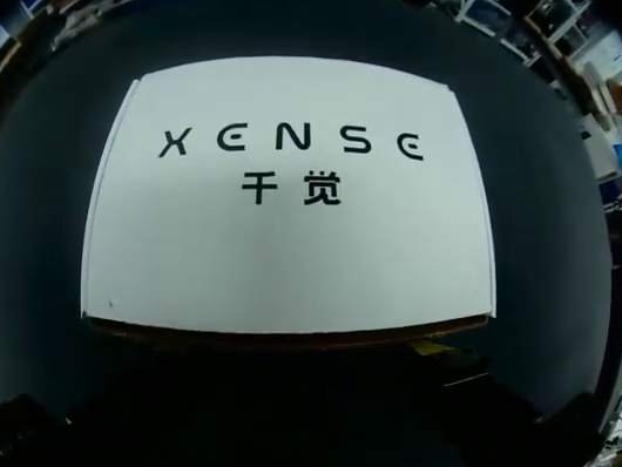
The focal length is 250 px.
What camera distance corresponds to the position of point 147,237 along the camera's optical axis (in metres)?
0.087

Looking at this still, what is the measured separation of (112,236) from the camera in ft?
0.284

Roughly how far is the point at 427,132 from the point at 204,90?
12.1 centimetres

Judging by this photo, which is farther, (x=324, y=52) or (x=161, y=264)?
(x=324, y=52)

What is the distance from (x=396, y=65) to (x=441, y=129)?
0.369ft

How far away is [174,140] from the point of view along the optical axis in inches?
3.99

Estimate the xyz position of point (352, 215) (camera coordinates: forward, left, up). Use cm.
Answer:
(9.9, -1.7, 0.7)

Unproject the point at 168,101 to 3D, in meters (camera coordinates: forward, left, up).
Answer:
(0.107, 0.078, 0.076)

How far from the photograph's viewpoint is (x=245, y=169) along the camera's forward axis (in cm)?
10.0

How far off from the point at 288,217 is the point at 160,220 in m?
0.055

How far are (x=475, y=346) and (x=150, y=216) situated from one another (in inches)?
8.20

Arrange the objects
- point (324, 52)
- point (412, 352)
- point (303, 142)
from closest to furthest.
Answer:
point (412, 352), point (303, 142), point (324, 52)

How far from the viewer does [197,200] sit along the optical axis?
0.310 ft

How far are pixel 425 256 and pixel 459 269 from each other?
0.020m

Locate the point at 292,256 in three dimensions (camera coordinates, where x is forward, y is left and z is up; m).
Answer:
(0.092, 0.007, -0.009)

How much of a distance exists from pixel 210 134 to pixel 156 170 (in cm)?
3.1

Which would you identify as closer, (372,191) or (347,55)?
(372,191)

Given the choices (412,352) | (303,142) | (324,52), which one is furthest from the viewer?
(324,52)

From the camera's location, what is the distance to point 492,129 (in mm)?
178

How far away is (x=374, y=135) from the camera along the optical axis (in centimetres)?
11.0

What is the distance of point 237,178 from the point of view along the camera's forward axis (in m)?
0.099

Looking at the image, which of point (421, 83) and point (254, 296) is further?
point (421, 83)

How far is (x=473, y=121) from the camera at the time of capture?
0.175 meters
